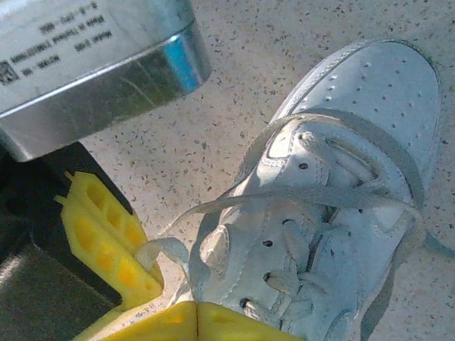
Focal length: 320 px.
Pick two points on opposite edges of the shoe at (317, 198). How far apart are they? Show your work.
Real size ≈ 9.3 cm
Opposite edges: (255, 139), (390, 267)
Apparent size = √((390 - 255)² + (267 - 139)²) = 186 px
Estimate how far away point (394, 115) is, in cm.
14.9
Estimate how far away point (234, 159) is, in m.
0.22
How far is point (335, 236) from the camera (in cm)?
12.9
